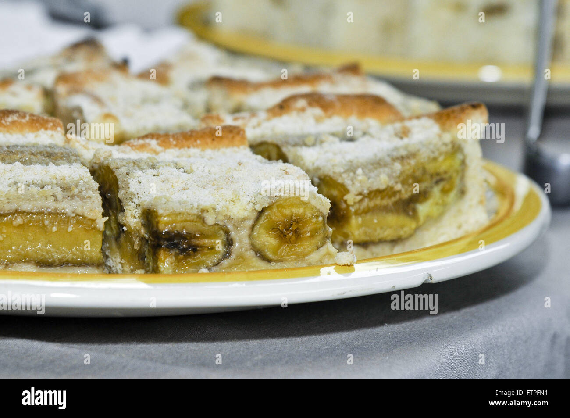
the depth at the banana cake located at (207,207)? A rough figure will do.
approximately 32 centimetres
